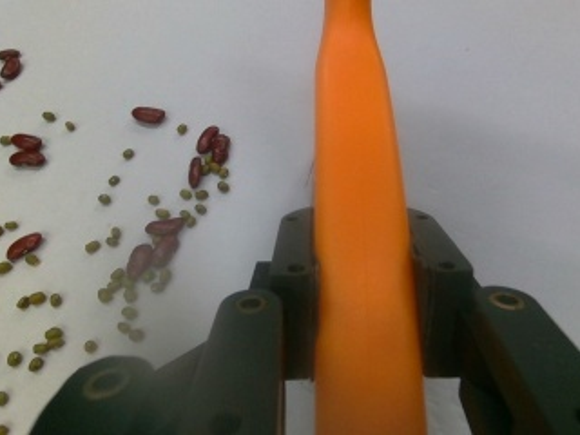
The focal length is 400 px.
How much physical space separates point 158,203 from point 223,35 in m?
0.116

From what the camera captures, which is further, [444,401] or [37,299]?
[37,299]

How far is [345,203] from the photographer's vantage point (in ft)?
0.244

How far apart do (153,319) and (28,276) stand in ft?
0.195

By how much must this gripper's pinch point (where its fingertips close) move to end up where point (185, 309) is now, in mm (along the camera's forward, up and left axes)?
(46, -29, 57)

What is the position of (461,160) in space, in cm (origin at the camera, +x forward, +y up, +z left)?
(17.7, 2.7, -8.0)

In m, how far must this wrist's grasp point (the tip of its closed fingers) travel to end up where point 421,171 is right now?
0.083

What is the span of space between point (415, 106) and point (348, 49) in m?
0.112

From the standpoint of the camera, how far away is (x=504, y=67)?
20.1cm

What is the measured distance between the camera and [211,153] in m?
0.189

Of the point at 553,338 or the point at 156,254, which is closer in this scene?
the point at 553,338

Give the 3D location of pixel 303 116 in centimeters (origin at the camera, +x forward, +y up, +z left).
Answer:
(19.8, 5.1, -0.7)

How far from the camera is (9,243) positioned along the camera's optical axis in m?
0.179

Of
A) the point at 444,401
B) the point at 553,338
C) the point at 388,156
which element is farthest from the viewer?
the point at 444,401

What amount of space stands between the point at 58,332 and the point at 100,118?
4.31 inches

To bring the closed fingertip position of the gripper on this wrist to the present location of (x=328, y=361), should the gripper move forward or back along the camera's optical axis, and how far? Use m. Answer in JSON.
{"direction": "back", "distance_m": 0.038}

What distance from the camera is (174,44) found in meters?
0.233

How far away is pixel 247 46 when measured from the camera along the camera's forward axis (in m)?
0.227

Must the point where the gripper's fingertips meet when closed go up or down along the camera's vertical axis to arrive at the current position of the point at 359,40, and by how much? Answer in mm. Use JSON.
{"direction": "up", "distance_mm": 51}

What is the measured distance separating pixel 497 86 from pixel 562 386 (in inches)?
7.42

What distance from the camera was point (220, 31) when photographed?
0.771 feet

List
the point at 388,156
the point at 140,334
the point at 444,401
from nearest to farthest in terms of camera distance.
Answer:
the point at 388,156 < the point at 444,401 < the point at 140,334

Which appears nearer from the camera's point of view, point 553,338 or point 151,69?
point 553,338

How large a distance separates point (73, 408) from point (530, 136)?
0.201 metres

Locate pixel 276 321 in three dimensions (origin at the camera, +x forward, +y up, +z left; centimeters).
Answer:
(6.6, -1.7, 0.2)

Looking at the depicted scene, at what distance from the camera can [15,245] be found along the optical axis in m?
0.175

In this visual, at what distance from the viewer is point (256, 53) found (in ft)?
0.733
